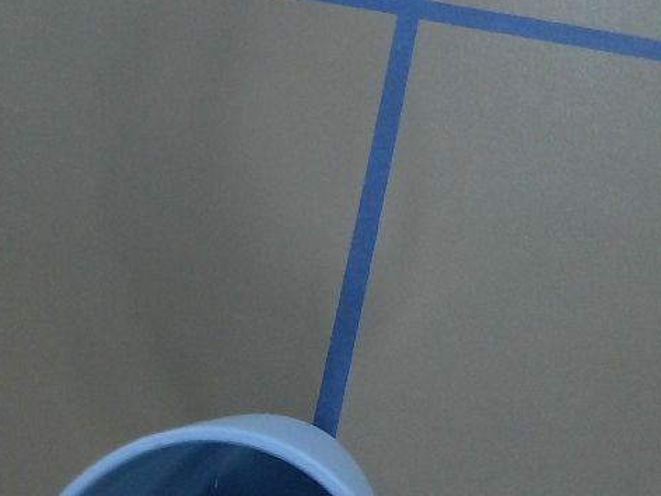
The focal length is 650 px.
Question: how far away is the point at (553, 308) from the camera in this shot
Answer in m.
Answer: 0.271 m

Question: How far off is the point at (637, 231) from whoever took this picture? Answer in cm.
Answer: 27.6 cm

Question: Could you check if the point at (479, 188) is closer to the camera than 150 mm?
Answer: no

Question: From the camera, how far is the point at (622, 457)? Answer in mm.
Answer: 261 mm

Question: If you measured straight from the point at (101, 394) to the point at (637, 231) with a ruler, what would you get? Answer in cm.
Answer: 23.4 cm

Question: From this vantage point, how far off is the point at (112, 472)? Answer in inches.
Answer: 7.1 in

